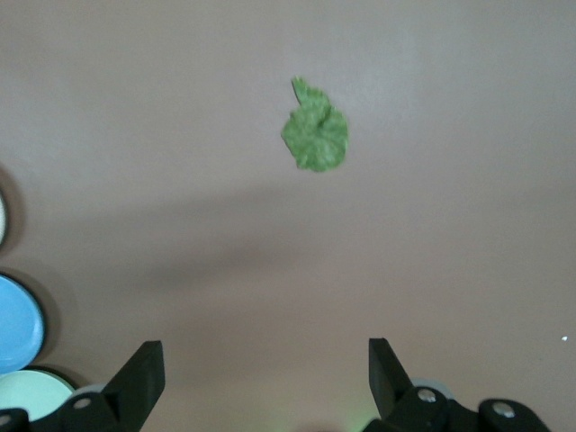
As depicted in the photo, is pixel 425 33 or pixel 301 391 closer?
pixel 425 33

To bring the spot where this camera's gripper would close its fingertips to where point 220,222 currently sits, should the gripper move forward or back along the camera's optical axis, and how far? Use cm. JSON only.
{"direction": "forward", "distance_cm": 40.4}

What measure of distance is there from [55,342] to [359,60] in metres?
0.692

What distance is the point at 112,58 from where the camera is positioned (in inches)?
20.15

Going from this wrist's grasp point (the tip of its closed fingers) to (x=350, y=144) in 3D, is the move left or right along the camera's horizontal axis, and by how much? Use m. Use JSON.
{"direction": "right", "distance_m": 0.104}

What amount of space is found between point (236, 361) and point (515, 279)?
0.508 m

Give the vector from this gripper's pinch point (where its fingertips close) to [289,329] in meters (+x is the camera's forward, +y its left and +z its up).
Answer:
(0.449, -0.009, -0.138)

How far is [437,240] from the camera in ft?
1.897

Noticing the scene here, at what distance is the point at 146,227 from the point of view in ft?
1.858

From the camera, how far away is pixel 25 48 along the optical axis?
0.508m

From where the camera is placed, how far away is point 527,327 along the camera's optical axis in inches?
24.13

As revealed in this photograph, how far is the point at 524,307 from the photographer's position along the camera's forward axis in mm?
604

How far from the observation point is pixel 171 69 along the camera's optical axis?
1.692 feet

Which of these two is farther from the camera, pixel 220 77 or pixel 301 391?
pixel 301 391

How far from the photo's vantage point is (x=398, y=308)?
605mm

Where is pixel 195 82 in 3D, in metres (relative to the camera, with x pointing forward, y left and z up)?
(0.520, 0.142, 0.203)

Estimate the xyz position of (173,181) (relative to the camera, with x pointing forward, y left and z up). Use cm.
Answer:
(55.1, 18.5, 5.7)

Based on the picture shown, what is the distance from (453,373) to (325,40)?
2.004 feet

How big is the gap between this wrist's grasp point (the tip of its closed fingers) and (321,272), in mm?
433

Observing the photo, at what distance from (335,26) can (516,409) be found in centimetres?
52.9

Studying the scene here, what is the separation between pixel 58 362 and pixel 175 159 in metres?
0.425

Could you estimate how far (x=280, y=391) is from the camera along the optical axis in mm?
637

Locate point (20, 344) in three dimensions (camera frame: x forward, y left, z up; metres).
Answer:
(0.550, 0.430, -0.202)

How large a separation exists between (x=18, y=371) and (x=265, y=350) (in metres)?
0.400
